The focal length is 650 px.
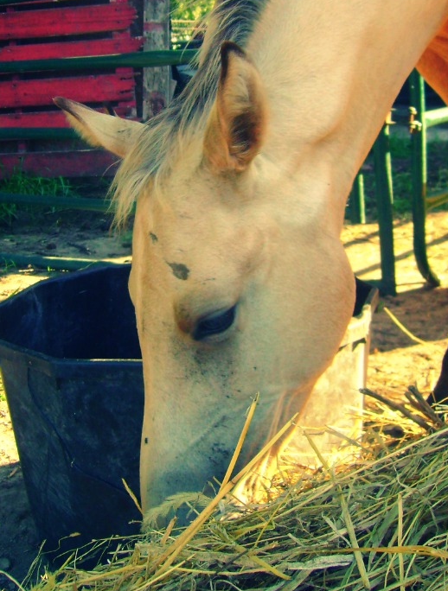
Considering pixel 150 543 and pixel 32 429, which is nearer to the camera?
pixel 150 543

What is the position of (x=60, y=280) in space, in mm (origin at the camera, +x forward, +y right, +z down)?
(2313, -584, -54)

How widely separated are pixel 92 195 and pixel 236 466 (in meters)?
4.39

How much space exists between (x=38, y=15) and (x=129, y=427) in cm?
474

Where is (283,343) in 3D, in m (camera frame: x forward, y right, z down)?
(1.49, 0.14, 0.11)

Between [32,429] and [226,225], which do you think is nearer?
[226,225]

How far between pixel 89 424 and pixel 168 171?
720 mm

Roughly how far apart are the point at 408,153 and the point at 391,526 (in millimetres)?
5182

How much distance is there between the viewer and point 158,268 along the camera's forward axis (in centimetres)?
141

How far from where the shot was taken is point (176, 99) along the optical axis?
1.57 m

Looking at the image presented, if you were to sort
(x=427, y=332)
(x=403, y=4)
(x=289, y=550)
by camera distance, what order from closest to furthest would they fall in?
1. (x=289, y=550)
2. (x=403, y=4)
3. (x=427, y=332)

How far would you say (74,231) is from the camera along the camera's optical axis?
4.95 metres

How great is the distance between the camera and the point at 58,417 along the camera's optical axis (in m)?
1.73

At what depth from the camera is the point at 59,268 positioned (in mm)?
4021

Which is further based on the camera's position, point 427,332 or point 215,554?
point 427,332

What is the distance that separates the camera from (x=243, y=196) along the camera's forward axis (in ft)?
4.65

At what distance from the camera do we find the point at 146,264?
1439 millimetres

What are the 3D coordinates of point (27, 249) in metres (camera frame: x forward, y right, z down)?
(4.53, -1.38, -0.32)

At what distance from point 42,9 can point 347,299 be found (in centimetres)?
482

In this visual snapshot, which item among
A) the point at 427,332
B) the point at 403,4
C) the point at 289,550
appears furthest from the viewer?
the point at 427,332

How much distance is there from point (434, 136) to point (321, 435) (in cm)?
532

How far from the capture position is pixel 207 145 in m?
1.36

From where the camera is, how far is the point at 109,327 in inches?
98.9
